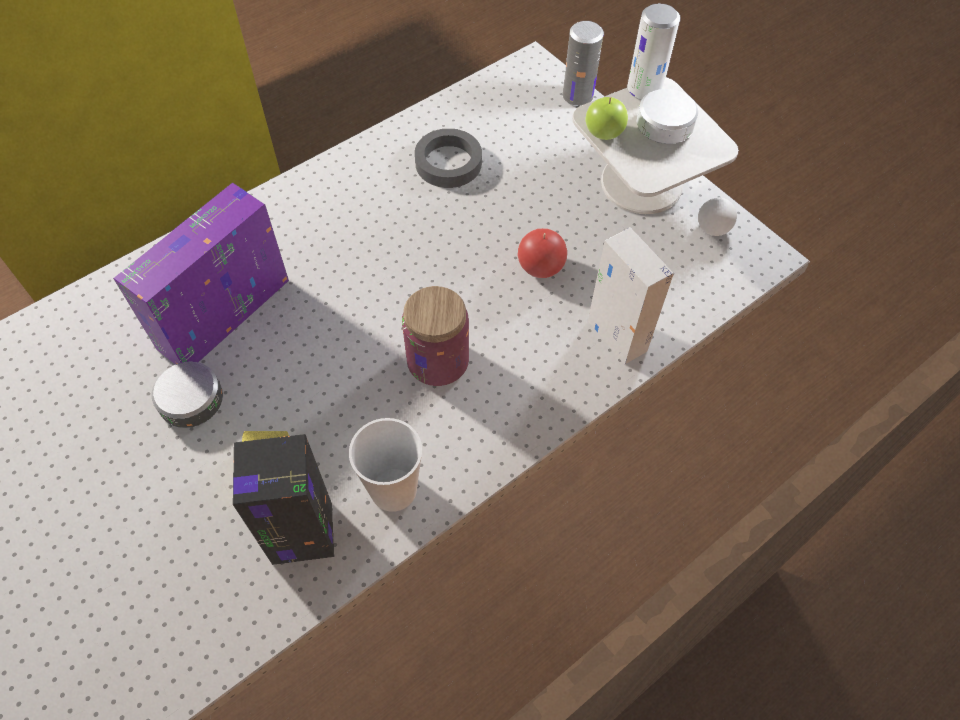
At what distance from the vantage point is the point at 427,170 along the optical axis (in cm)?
130.0

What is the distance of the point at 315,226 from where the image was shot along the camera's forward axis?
1.270m

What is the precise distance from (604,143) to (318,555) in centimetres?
70.2

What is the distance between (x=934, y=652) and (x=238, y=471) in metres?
1.609

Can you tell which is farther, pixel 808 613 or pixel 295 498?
pixel 808 613

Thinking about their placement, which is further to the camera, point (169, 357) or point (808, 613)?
point (808, 613)

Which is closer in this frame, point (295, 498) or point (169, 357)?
point (295, 498)

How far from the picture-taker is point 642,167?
46.85 inches

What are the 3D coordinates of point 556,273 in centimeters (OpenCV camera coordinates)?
(11.1, -12.5, 120.1)

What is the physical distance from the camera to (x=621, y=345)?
1.126 metres

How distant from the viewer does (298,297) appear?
1.200m

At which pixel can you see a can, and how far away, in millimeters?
(667, 116), 1195 millimeters

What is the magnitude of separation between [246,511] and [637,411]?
1373 mm

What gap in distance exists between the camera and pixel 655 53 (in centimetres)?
118.5

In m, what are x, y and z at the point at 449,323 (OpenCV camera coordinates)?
(-0.038, -0.045, 1.031)

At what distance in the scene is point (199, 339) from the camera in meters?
1.115

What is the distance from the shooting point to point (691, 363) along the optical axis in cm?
214.2

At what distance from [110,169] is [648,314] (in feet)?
5.028
